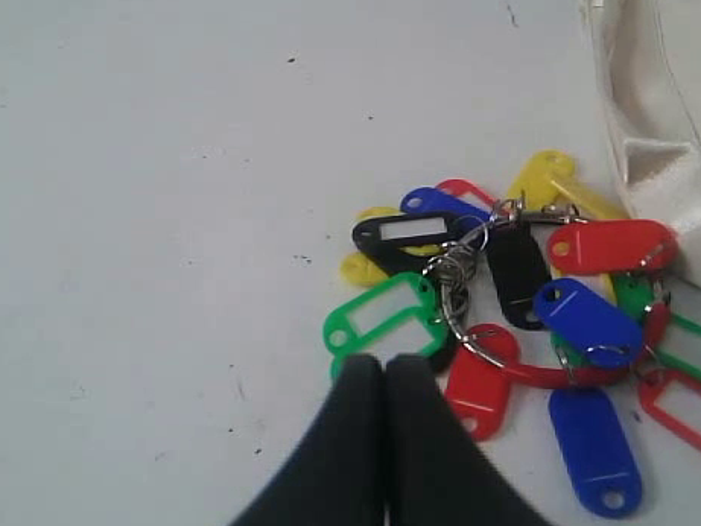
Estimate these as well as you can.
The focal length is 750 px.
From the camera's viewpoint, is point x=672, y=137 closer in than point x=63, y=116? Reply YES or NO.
YES.

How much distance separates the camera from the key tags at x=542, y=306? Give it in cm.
28.3

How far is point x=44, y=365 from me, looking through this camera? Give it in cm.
30.4

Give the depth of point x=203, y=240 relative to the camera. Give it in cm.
34.3

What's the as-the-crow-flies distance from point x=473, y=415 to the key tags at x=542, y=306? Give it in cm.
5.0

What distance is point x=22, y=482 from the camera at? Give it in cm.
27.0

